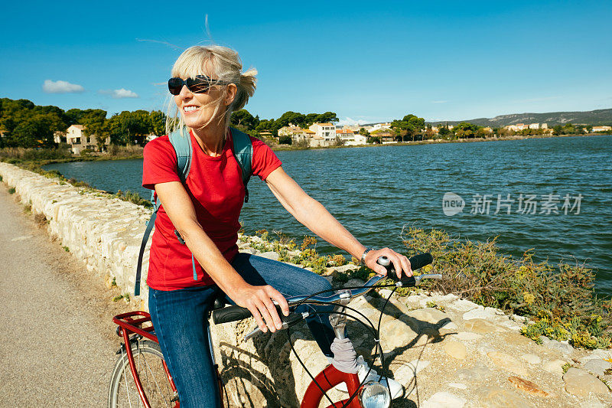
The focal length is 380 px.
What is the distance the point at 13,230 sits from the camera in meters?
10.5

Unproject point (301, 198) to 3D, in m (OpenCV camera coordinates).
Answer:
(-0.03, -0.03, 2.38)

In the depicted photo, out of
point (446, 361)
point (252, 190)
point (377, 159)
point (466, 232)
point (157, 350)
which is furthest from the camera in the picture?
point (377, 159)

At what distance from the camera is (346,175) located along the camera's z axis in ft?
117

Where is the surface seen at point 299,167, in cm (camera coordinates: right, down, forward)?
(-88, -498, 5109)

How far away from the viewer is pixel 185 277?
2.15 m

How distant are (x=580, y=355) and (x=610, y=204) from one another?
19.1m

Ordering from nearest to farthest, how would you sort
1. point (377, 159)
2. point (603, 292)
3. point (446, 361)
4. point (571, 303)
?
point (446, 361) → point (571, 303) → point (603, 292) → point (377, 159)

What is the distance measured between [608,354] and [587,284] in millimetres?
2041

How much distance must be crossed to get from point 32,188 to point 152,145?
49.2 feet

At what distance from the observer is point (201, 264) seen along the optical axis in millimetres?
1810

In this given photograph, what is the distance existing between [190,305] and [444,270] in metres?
3.87

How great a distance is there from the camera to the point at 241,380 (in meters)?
3.27

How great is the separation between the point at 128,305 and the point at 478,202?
17309mm

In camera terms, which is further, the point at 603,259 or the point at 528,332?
the point at 603,259

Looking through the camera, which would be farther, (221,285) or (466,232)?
(466,232)

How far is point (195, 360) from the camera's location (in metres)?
1.98

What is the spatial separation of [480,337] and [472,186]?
2451 cm

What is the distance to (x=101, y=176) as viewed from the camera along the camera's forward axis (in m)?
42.2

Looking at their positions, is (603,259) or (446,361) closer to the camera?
(446,361)

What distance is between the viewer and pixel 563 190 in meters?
22.3

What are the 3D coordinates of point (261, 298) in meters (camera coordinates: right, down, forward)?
(-0.17, 0.37, 1.47)

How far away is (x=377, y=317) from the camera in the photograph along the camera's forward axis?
3.69 m
